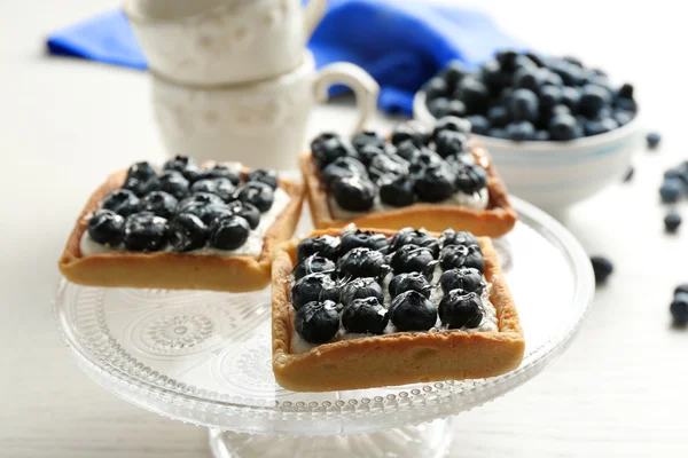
* **size winner the blueberry at pixel x=361, y=263 or the blueberry tart at pixel x=389, y=310:** blueberry tart
* **distance camera to the blueberry tart at pixel x=389, y=310 (millimeters):** 446
* **the golden pastry crust at pixel x=396, y=346 overall length (millimeters):** 83
* **the white ceramic cup at pixel x=253, y=113 span (millimeters):** 109
* **the blueberry at pixel x=361, y=263 to the golden pastry crust at pixel x=396, y=346 dist (millimeters):** 39
